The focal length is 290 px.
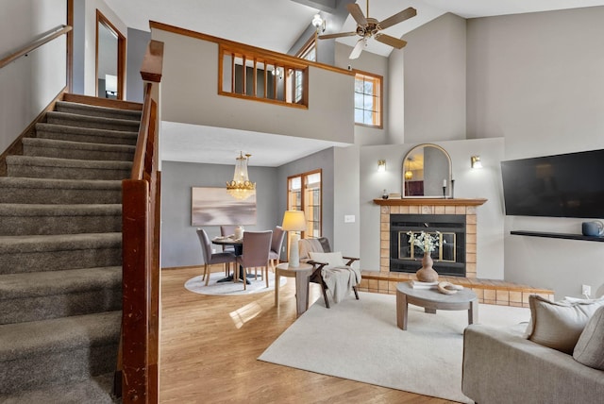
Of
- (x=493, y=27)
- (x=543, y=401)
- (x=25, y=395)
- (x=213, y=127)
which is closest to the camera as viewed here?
(x=25, y=395)

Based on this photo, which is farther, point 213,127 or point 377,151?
point 377,151

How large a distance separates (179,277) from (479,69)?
6694 millimetres

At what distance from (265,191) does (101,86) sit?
177 inches

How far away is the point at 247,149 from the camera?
527cm

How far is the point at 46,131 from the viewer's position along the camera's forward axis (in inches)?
105

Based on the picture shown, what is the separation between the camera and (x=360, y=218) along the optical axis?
514 centimetres

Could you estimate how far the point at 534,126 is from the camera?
4.45 meters

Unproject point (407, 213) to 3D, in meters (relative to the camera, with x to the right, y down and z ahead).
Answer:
(1.82, 0.20, 4.98)

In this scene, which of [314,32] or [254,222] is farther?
[254,222]

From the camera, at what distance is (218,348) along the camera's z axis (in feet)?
9.34

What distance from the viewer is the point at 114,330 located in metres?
1.25

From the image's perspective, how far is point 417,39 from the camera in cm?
518

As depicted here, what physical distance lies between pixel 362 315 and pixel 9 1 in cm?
465

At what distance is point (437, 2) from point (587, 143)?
10.1ft

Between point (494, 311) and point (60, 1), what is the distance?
6.70m

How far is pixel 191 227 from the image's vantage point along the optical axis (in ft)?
21.9

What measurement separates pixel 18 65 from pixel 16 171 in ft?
3.32

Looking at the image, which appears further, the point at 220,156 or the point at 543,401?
the point at 220,156

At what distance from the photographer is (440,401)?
82.6 inches

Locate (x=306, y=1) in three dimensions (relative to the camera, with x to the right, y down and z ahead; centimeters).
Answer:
(8, -358, 515)

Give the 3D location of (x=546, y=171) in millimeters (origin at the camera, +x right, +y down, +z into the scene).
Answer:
(3452, -432, 4062)

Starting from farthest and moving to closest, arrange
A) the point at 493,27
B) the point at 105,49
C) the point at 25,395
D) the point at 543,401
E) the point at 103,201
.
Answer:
the point at 105,49, the point at 493,27, the point at 103,201, the point at 543,401, the point at 25,395
